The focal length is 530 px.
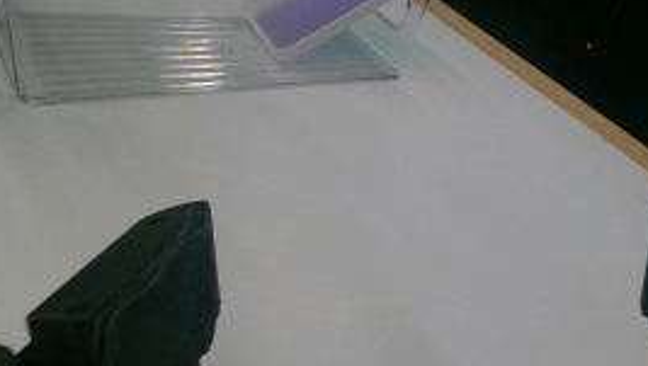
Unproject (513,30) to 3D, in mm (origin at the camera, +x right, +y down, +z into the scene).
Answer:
(587, -473, 1583)

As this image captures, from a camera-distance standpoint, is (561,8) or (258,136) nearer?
(258,136)

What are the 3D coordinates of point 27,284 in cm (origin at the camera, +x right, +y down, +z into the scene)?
(-10.6, 3.7, 20.1)

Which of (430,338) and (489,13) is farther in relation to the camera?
(489,13)

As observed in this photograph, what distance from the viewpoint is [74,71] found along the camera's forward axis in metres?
0.308

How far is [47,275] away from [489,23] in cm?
160.6

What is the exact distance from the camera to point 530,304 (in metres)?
0.250

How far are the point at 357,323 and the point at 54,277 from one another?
117 millimetres

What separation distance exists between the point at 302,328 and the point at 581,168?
10.36 inches

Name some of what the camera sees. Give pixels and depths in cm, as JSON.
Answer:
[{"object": "tray", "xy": [173, 47], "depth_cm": 35.5}]

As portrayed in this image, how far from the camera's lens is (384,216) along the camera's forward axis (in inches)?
10.88

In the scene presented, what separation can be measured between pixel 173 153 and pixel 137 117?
1.35 inches

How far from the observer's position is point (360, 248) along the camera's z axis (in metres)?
0.254

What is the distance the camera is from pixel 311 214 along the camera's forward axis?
264 millimetres

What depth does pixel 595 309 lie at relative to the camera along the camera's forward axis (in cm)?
25.8

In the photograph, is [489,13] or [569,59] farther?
[569,59]

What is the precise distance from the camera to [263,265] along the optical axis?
23.3cm

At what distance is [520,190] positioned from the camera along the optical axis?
32.7 centimetres
